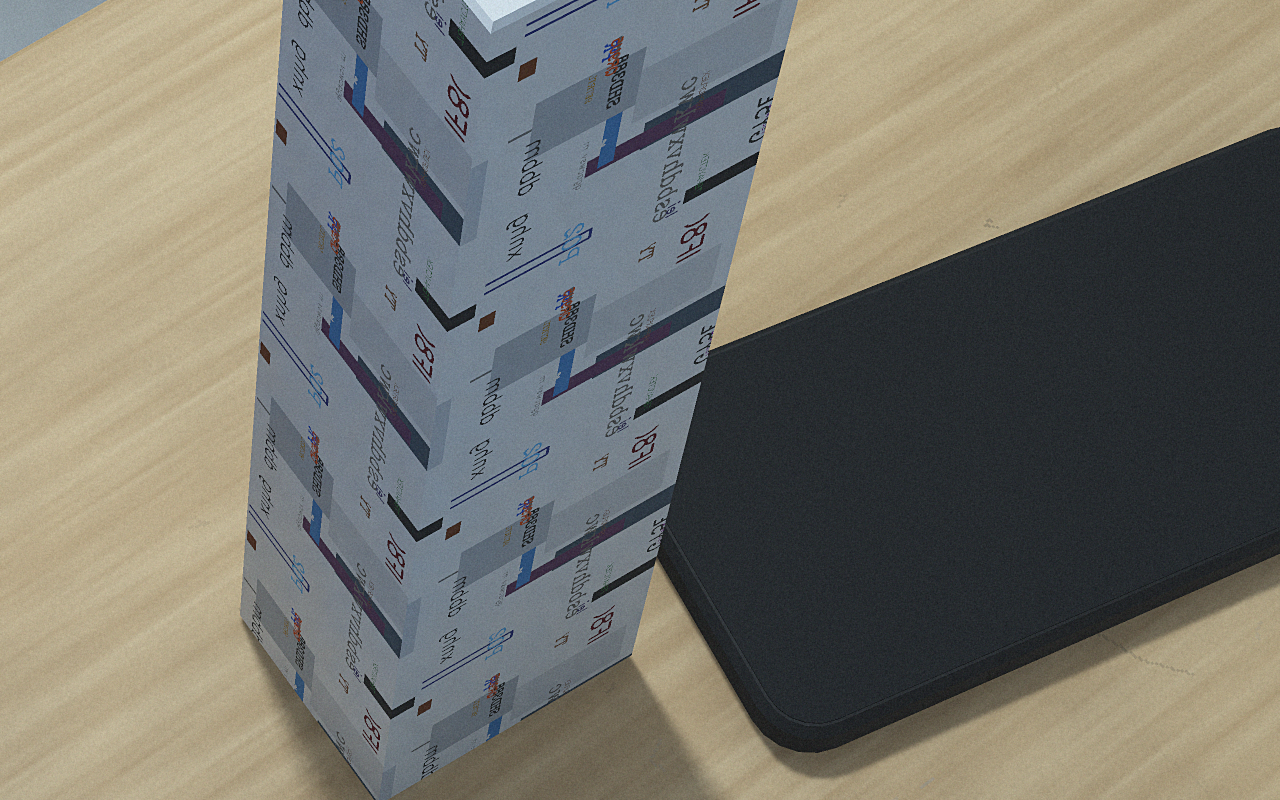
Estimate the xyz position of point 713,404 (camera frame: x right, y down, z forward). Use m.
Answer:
(0.012, 0.001, 0.666)

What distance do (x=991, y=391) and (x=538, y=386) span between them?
0.152 m

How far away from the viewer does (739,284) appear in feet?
2.260

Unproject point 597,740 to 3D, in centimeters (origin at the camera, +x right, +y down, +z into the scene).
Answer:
(-0.7, 5.4, 64.1)

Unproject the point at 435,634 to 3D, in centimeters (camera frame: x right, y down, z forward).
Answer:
(-3.0, 3.4, 58.8)

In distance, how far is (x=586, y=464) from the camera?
57.3cm

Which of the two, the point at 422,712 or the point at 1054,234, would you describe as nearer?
the point at 422,712

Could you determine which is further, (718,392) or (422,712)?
(718,392)

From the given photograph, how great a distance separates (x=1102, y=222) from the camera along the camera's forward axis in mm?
694

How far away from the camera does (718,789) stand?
639 millimetres

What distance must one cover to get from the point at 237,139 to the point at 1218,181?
171 millimetres

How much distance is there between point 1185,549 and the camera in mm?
663

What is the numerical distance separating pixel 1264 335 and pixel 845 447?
7.8cm

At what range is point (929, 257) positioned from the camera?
696 millimetres

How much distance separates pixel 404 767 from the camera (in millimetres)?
624

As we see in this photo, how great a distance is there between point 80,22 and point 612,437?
0.175 m

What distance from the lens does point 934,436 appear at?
0.668 m

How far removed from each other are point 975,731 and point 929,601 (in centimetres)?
2.2

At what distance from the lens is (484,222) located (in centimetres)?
49.1

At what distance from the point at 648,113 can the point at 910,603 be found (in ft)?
0.575
